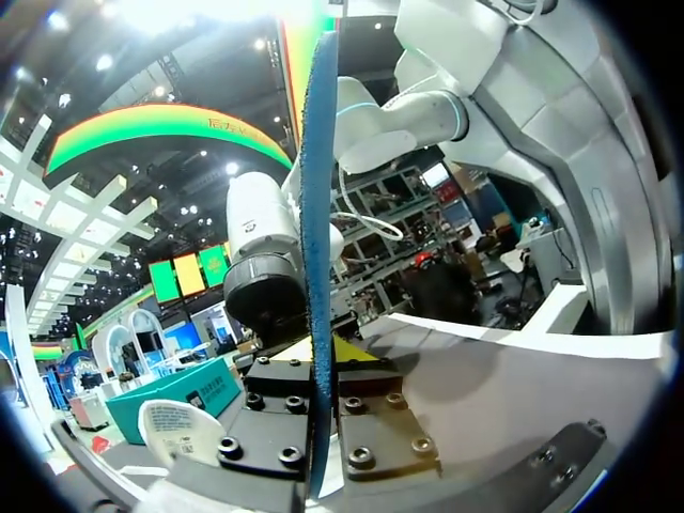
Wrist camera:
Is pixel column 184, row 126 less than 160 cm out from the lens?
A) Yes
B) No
B)
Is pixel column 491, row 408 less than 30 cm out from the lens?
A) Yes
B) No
A)
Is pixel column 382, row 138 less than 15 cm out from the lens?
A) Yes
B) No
B)
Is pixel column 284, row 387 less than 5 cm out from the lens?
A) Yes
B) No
B)
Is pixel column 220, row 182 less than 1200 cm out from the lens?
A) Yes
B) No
A)
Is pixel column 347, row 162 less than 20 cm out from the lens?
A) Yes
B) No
B)
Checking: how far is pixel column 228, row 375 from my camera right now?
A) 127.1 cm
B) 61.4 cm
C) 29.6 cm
B)
